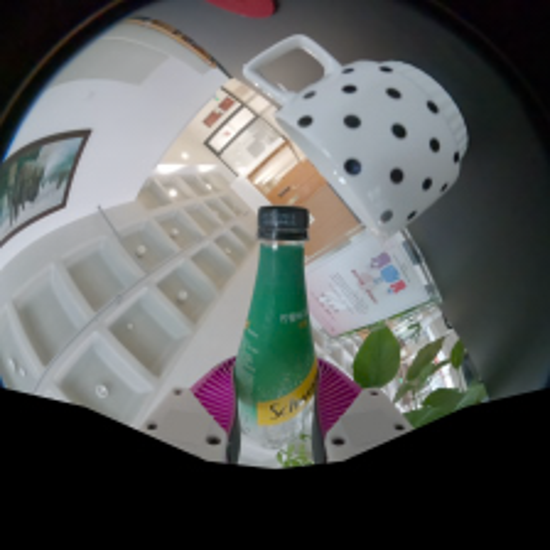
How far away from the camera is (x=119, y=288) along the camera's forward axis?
255.5 centimetres

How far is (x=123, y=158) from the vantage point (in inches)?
82.44

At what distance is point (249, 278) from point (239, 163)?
4780mm

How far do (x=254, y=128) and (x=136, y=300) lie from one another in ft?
22.119

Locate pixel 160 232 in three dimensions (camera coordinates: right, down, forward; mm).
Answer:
(-2148, -795, 3571)

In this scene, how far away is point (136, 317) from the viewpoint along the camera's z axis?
257.2 centimetres

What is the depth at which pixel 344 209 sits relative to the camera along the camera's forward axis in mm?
6674

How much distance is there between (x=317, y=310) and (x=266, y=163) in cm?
739.9

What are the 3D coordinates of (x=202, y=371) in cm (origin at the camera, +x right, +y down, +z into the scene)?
(-96.2, 128.9, 251.7)

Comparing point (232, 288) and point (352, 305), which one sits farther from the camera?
point (232, 288)

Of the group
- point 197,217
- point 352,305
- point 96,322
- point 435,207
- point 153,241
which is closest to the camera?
point 435,207

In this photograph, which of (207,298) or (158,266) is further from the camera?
(207,298)

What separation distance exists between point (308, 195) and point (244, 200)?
2363 millimetres

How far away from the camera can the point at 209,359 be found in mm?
2732

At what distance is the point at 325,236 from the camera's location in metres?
7.246

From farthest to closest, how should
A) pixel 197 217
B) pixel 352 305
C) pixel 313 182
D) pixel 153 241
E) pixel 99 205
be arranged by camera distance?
pixel 313 182 → pixel 197 217 → pixel 153 241 → pixel 99 205 → pixel 352 305

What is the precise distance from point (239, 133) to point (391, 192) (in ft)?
27.118

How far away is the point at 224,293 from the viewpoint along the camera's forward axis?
384.1cm

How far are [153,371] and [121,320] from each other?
0.832m

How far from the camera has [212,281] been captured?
4.219 meters

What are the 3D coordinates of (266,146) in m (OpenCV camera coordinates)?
(-0.312, -4.467, 6.528)

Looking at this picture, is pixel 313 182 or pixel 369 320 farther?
pixel 313 182

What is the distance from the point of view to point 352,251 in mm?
402
